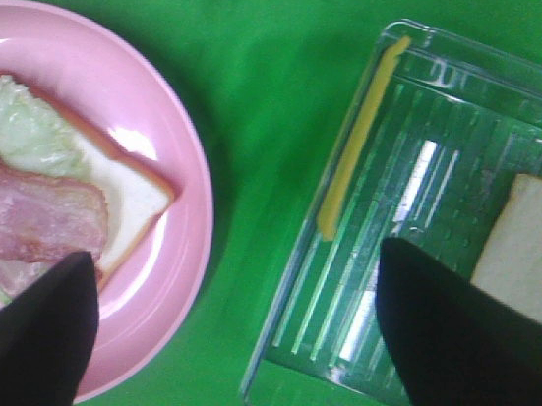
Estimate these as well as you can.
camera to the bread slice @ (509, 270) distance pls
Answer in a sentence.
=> The range from the camera to the bread slice @ (509, 270) is 25.8 cm.
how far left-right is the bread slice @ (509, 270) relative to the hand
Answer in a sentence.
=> Seen from the wrist camera, the bread slice @ (509, 270) is offset from the fingertips by 14.8 cm to the right.
